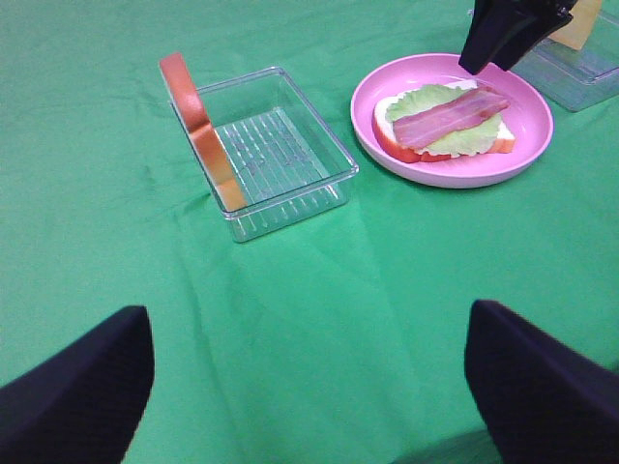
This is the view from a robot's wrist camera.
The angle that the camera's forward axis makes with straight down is 38°.
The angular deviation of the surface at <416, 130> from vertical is 73°.
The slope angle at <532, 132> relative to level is 40°.
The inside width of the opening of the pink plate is 0.193 metres.
